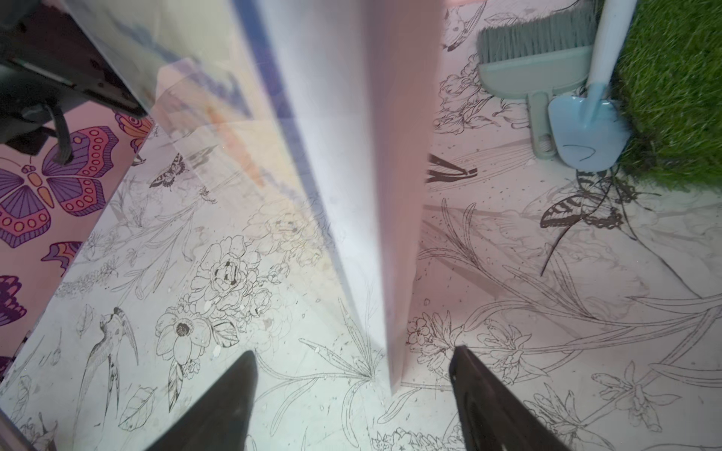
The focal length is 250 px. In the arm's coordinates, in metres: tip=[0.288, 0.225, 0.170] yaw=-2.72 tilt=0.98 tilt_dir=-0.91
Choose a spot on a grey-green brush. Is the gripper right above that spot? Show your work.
Grey-green brush: at (535, 57)
Going straight down, the gripper lands at: (414, 362)
Gap right in the image ~ 0.173 m
Gap up in the image ~ 0.300 m
Image right, in the arm's axes = (cos(yaw), sin(yaw)) = (cos(-2.72), sin(-2.72)) = (-0.912, -0.409)
Image up, in the arm's axes = (-sin(yaw), cos(yaw)) = (0.409, -0.912)
Move = gap right * image right + gap up * image up = 0.173 * (-0.912, -0.409) + 0.300 * (0.409, -0.912) = (-0.035, -0.344) m
Target = tip + move = (0.288, 0.225) + (-0.035, -0.344) = (0.253, -0.119) m
Length of the move = sqrt((-0.035)**2 + (-0.344)**2) = 0.346 m
Lined up (within 0.02 m)? 0.346 >= 0.02, so no
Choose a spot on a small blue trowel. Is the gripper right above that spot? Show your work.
Small blue trowel: at (590, 132)
Going straight down, the gripper lands at: (414, 362)
Gap right in the image ~ 0.188 m
Gap up in the image ~ 0.185 m
Image right, in the arm's axes = (cos(yaw), sin(yaw)) = (cos(-2.72), sin(-2.72)) = (-0.912, -0.409)
Image up, in the arm's axes = (-sin(yaw), cos(yaw)) = (0.409, -0.912)
Move = gap right * image right + gap up * image up = 0.188 * (-0.912, -0.409) + 0.185 * (0.409, -0.912) = (-0.096, -0.246) m
Target = tip + move = (0.288, 0.225) + (-0.096, -0.246) = (0.192, -0.021) m
Length of the move = sqrt((-0.096)**2 + (-0.246)**2) = 0.264 m
Lined up (within 0.02 m)? 0.264 >= 0.02, so no
